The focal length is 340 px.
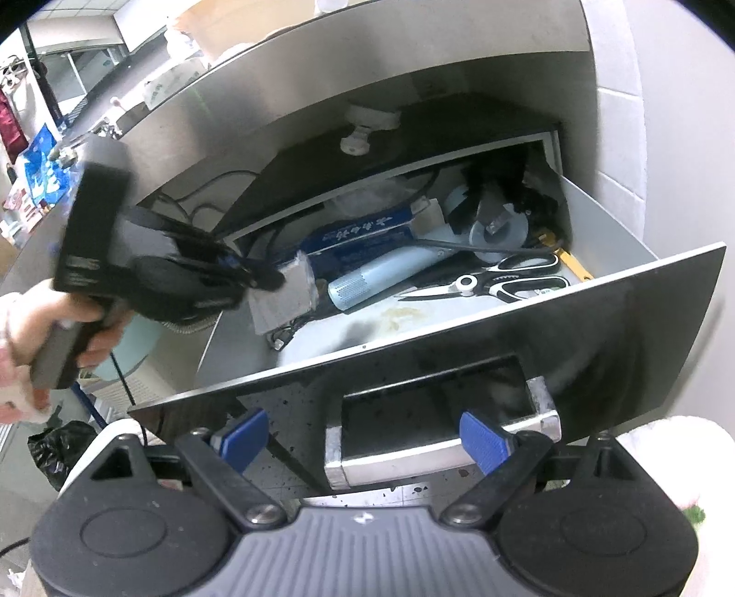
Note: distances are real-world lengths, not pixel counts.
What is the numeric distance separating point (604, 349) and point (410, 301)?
0.25 m

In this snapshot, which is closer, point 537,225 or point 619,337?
point 619,337

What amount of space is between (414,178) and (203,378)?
1.105 feet

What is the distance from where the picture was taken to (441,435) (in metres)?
0.19

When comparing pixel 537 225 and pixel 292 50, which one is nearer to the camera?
pixel 292 50

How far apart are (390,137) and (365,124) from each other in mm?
54

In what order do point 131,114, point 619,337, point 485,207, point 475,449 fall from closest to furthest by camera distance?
point 475,449 → point 619,337 → point 485,207 → point 131,114

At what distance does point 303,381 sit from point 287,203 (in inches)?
10.96

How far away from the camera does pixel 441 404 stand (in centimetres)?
19.4

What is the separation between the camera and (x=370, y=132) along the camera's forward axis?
0.44 m

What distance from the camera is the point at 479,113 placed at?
41.2 cm

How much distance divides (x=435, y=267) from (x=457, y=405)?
0.26 m

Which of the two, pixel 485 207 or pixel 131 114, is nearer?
pixel 485 207

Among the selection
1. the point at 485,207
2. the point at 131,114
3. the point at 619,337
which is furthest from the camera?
the point at 131,114

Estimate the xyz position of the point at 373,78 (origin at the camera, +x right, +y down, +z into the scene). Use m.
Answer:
(0.008, -0.211, 0.227)

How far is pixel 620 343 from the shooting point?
6.68 inches

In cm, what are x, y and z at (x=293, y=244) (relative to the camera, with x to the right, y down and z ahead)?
(-10.2, -12.7, 47.4)

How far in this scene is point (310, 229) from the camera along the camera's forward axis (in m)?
0.47

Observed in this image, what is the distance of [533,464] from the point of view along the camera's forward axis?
0.238 ft

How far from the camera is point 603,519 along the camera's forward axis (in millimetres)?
47

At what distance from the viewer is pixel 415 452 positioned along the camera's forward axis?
0.19m

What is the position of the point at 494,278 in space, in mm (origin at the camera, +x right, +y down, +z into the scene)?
(148, -62, 366)

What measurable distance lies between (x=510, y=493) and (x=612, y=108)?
14.10 inches
